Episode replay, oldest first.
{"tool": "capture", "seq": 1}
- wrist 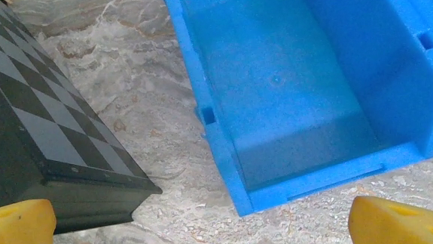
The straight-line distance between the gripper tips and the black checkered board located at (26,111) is 0.13 metres.
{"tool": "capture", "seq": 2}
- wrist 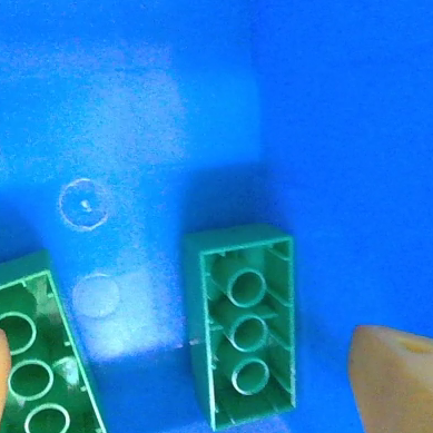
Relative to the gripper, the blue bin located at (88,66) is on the left.
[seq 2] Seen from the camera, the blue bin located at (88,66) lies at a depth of 0.14 metres.
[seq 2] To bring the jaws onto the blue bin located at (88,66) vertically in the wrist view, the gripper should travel 0.05 metres up.
